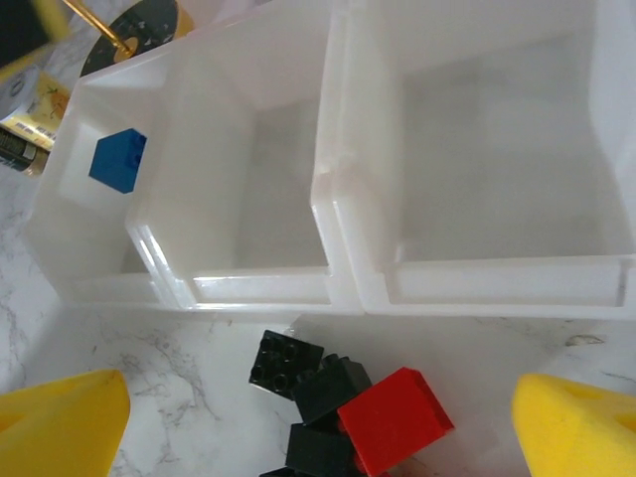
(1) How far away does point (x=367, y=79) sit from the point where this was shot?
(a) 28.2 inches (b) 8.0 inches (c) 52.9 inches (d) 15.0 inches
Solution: (b)
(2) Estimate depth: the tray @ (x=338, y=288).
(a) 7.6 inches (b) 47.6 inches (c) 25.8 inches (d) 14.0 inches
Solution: (a)
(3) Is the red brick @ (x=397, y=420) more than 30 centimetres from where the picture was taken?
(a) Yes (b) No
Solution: (b)
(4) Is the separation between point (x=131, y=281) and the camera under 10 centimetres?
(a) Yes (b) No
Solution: (b)
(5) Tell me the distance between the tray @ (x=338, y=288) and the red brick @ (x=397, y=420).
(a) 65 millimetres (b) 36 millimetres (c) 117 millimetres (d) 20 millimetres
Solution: (a)
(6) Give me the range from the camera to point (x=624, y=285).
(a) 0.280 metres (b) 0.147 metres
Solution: (b)
